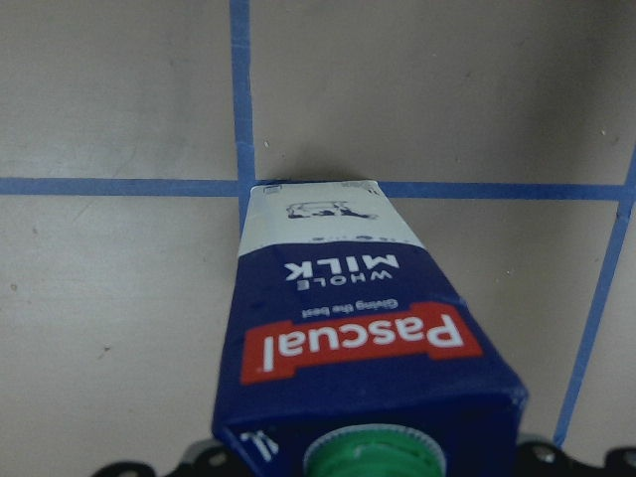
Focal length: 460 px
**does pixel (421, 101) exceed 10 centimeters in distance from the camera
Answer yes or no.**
Yes.

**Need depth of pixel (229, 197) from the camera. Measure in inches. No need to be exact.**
11

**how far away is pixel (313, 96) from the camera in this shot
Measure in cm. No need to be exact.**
26

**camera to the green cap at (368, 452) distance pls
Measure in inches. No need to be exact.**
4

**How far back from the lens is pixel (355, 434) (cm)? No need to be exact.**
11

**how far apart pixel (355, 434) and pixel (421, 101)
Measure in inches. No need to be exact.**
8

